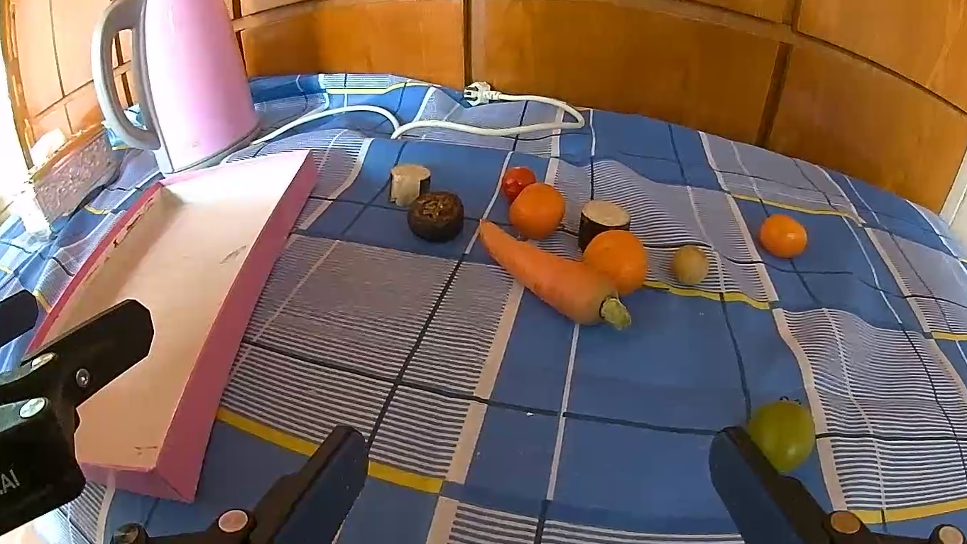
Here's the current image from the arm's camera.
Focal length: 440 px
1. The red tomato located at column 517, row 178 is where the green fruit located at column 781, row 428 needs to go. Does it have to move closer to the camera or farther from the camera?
Farther
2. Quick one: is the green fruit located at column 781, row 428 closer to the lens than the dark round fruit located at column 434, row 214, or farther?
Closer
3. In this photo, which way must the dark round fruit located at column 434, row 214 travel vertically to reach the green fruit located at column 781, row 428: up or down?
Down
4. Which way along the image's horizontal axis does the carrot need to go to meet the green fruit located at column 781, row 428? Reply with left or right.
Right
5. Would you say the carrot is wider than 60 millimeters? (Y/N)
N
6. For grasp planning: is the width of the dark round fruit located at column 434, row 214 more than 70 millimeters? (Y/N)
N
